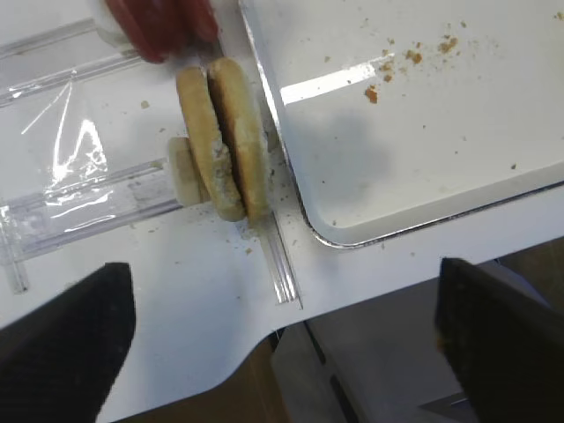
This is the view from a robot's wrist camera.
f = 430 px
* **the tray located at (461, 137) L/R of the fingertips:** right
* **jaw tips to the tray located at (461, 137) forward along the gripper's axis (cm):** 18.5
